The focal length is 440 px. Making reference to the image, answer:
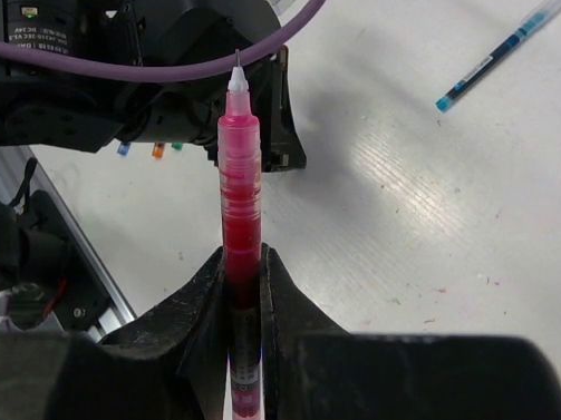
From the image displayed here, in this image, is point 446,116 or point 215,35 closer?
point 215,35

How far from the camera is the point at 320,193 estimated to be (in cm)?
42.7

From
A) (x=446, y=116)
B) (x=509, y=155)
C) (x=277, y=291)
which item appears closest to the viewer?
(x=277, y=291)

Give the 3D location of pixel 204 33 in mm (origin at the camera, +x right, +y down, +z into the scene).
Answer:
(-38, -89, 216)

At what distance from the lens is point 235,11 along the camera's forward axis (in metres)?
0.218

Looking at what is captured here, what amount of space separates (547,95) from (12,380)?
1.409ft

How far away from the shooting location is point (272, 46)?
0.219 metres

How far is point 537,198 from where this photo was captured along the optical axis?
1.175 ft

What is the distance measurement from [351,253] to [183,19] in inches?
10.36

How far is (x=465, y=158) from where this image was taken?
0.384m

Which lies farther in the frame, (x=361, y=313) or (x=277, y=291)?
(x=361, y=313)

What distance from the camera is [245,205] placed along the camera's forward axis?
102 mm

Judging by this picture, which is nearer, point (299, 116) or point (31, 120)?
point (31, 120)

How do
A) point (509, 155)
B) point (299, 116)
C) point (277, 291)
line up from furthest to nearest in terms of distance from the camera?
point (299, 116) > point (509, 155) > point (277, 291)

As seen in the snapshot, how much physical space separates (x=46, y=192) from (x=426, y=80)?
47.8cm

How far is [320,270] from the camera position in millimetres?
412

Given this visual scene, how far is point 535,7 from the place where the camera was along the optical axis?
38.6cm

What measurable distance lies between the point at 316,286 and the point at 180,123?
0.689 feet

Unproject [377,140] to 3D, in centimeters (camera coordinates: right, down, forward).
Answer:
(9.1, -6.5, 41.6)

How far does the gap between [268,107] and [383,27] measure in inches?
7.37

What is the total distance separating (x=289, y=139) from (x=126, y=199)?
9.22 inches

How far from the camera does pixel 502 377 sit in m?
0.034

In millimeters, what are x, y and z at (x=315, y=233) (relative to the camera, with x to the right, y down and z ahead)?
(32, 22, 421)
